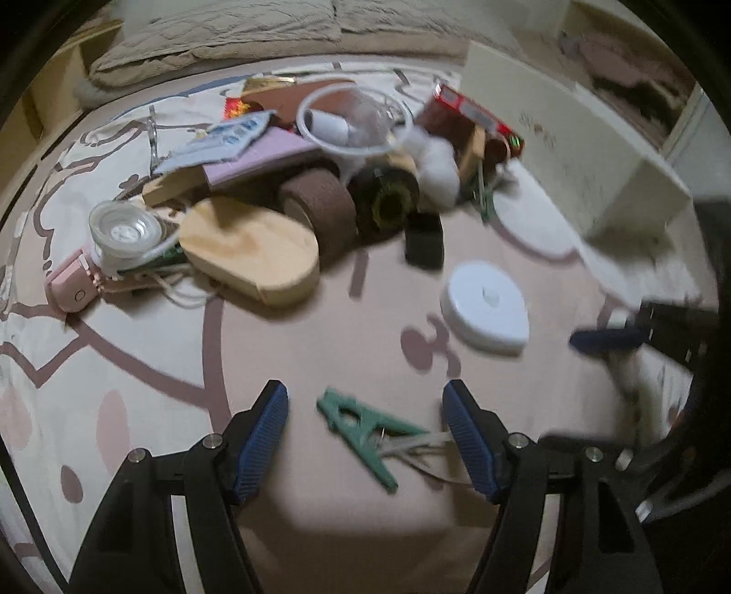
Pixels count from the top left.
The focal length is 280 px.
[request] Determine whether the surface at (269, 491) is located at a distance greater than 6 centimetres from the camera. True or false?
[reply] True.
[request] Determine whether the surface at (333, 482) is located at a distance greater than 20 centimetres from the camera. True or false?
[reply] False.
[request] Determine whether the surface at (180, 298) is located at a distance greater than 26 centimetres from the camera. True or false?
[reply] False.
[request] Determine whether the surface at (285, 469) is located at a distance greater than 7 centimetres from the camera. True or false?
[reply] True.
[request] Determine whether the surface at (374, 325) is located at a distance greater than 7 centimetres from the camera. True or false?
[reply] True.
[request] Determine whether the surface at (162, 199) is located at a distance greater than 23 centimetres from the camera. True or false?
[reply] False.
